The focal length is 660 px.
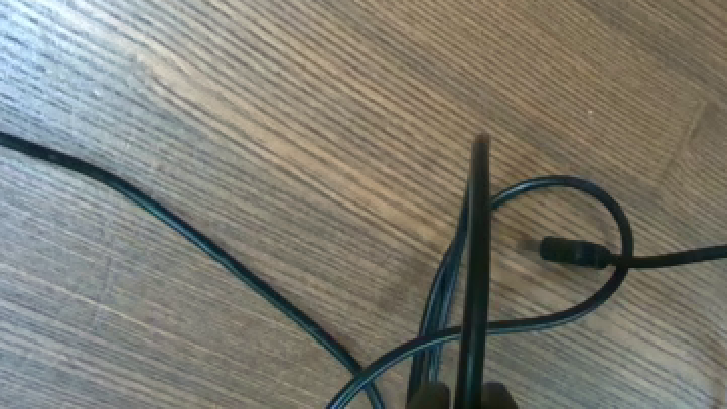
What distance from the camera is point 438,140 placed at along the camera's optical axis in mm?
206

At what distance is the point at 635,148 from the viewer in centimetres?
21.5

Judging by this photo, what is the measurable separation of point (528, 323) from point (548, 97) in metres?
0.075

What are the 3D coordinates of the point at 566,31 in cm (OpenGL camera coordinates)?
(6.9, 5.8, -21.1)

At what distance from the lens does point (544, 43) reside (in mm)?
210

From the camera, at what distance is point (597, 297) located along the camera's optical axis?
0.696 ft

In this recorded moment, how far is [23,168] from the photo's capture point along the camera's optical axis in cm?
19.1

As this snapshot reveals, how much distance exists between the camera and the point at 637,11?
8.44 inches

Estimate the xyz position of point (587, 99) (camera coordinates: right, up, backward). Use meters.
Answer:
(0.076, 0.036, -0.212)

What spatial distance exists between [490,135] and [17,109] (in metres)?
0.134

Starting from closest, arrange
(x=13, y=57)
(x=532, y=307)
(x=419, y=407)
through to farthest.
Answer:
(x=419, y=407)
(x=13, y=57)
(x=532, y=307)

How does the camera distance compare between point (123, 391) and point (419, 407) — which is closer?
point (419, 407)

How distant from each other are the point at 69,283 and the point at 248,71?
76 mm

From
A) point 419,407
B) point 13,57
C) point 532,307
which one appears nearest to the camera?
point 419,407

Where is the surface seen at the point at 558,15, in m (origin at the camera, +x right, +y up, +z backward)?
(0.066, 0.064, -0.210)

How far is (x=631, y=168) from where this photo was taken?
0.704 feet

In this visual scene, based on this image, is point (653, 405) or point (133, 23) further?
point (653, 405)

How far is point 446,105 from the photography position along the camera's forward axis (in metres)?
0.206

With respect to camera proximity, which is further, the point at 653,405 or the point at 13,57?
the point at 653,405

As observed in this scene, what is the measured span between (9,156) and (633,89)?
0.624ft

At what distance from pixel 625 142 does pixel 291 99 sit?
112 mm

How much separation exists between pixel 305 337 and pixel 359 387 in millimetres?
22

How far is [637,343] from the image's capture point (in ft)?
0.708
